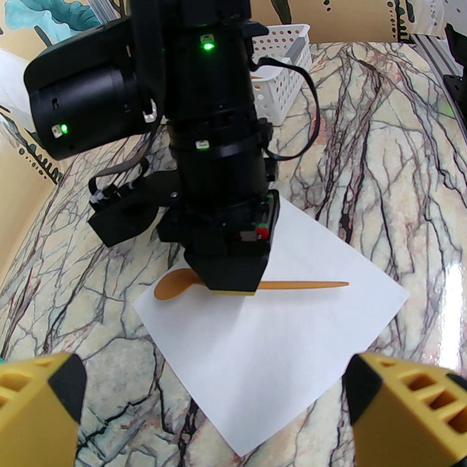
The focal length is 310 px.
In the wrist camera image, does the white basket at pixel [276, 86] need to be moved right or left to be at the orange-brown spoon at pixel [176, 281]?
left

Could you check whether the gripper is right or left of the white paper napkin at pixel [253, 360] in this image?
left

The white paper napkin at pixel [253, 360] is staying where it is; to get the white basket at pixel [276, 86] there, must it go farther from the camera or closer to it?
closer

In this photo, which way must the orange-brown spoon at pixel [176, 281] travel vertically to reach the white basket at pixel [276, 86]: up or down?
up

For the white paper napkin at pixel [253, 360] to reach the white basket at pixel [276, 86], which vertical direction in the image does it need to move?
up

